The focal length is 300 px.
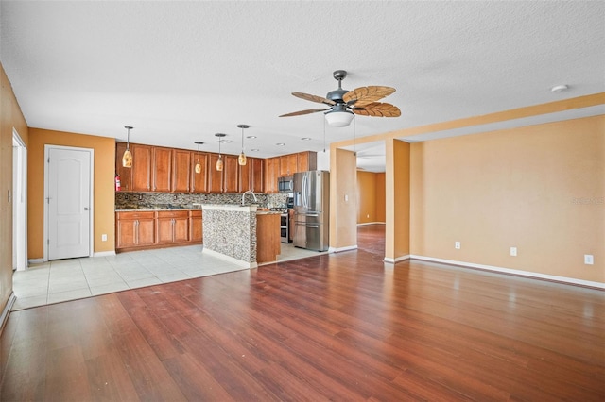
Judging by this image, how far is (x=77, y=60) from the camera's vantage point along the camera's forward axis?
2.62 metres

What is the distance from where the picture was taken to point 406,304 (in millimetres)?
3258

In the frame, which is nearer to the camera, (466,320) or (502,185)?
(466,320)

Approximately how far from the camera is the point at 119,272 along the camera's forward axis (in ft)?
15.0

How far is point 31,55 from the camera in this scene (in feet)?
8.25

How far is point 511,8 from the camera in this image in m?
1.90

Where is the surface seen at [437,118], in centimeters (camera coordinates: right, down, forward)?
(201, -124, 445)

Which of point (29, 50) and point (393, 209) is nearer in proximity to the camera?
point (29, 50)

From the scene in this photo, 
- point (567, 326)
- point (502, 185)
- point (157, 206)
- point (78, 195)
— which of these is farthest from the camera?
point (157, 206)

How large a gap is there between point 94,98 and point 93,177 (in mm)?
2657

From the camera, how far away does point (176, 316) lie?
290cm

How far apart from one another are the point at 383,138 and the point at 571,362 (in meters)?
4.13

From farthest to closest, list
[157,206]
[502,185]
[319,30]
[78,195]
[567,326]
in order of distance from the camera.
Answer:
[157,206], [78,195], [502,185], [567,326], [319,30]

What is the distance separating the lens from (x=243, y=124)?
15.9 ft

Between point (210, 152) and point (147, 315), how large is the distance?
5.26m

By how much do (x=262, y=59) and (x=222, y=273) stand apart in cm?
315

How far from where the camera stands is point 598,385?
1.86m

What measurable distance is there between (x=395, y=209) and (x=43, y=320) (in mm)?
4937

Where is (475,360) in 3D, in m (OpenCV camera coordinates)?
(1.24, 1.15, 2.15)

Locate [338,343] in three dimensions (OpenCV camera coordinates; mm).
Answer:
(291, 1139, 2385)

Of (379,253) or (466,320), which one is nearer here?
(466,320)

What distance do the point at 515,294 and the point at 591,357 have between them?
147 cm

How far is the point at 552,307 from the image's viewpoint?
3.18m
